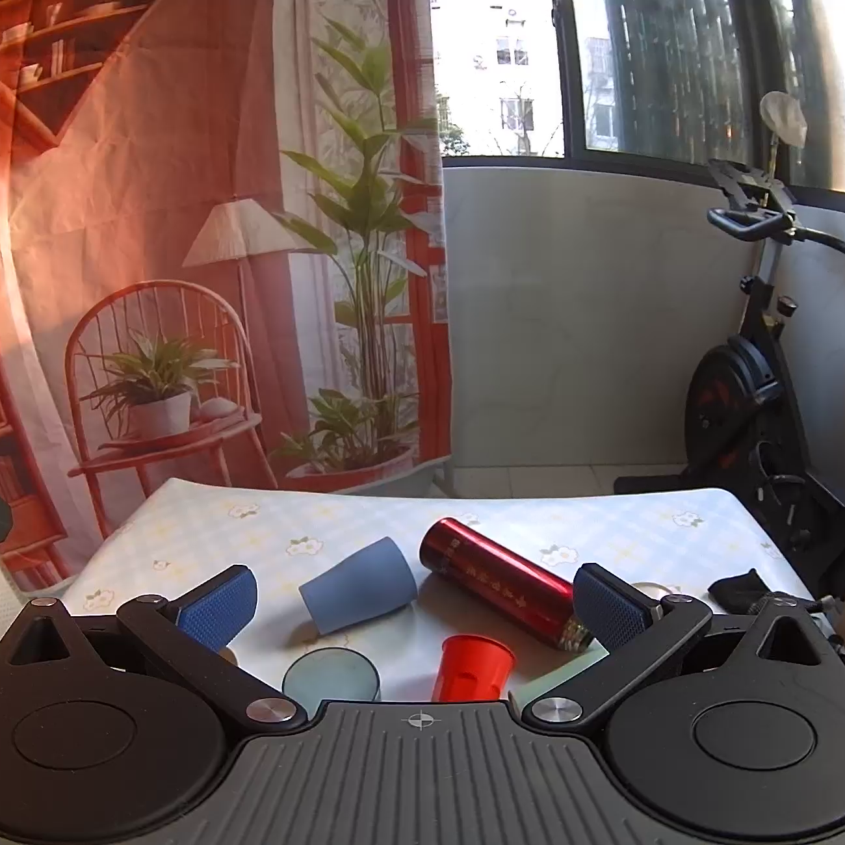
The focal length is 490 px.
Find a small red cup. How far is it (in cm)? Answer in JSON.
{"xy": [474, 667], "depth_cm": 35.8}
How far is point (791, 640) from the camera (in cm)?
6.8
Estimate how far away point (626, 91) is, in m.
1.19
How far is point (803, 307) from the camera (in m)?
1.09
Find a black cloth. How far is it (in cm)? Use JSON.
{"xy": [740, 589], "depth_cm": 44.5}
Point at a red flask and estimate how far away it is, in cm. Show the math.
Location: (503, 582)
Opposite edges: (493, 608), (526, 559)
Size in pixels = √((526 − 493)² + (608 − 559)²) = 59 px
Real size ≈ 5.7 cm
Distance from the camera = focal length × real size / size in pixels = 490 × 5.7 / 59 = 47.3 cm
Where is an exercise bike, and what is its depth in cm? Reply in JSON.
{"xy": [782, 416], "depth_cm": 93.8}
